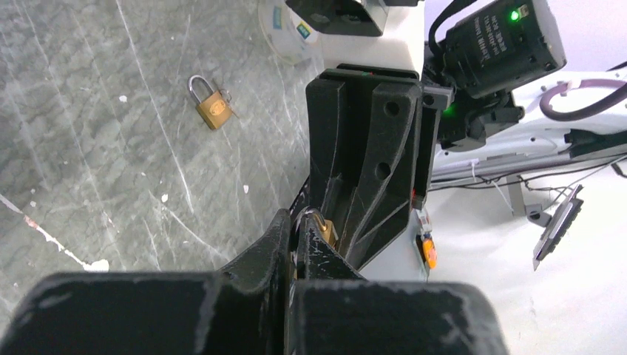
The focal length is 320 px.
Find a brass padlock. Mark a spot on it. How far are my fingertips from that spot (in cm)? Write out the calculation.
Where the fingertips would meet: pixel (299, 217), depth ~ 14.9 cm
Brass padlock: pixel (214, 110), depth ~ 35.3 cm
Forward = object depth - fingertip depth = 35.3 - 14.9 = 20.4 cm
Right of the fingertips ~ -10.2 cm
Down from the fingertips ~ -9.4 cm
Distance = sqrt(forward**2 + right**2 + down**2) = sqrt(20.4**2 + (-10.2)**2 + (-9.4)**2) = 24.7 cm
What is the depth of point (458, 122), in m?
0.273
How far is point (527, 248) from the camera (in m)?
1.146
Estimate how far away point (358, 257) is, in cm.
19.2
